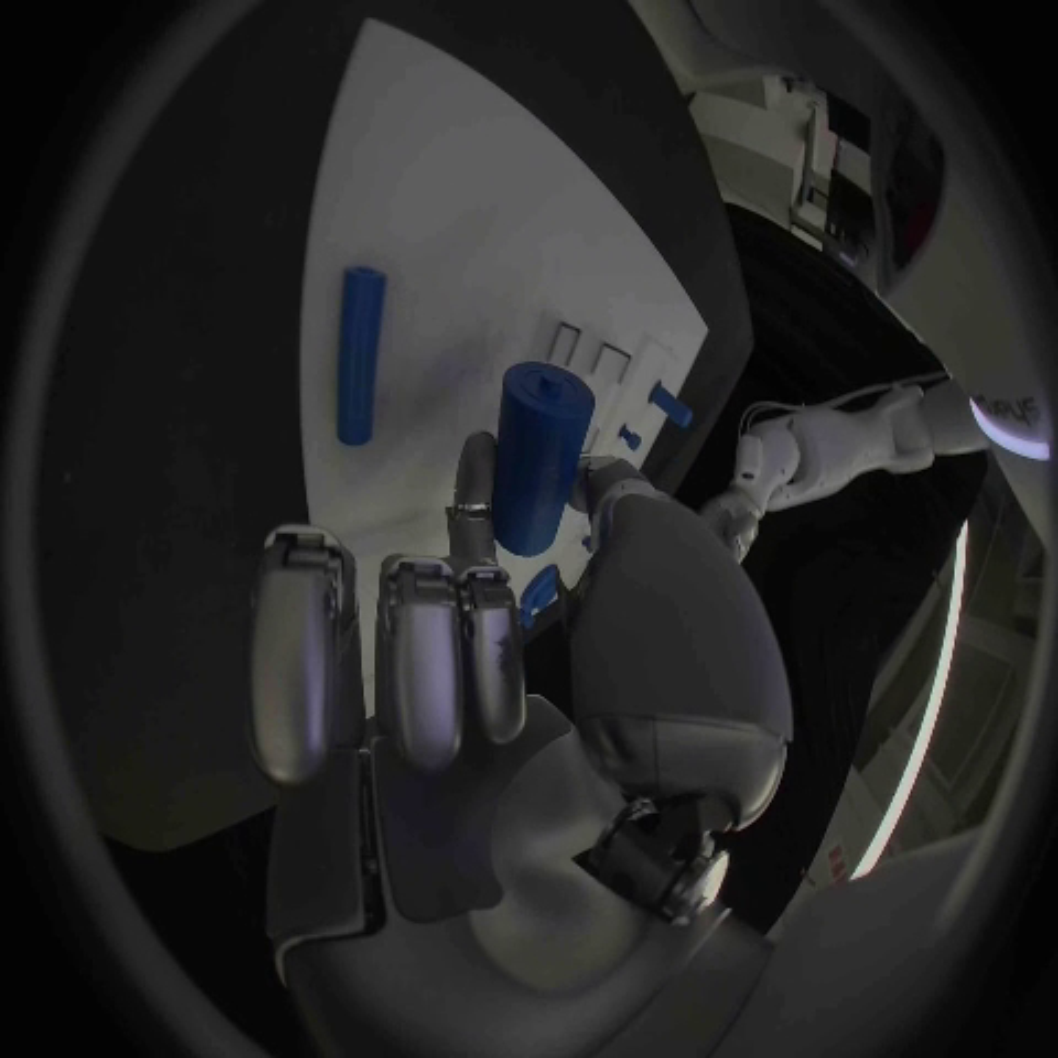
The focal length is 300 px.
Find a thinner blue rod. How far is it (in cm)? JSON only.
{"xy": [358, 355], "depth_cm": 8.5}
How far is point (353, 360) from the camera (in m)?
0.085
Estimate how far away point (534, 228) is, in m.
0.112
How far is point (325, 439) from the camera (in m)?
0.105
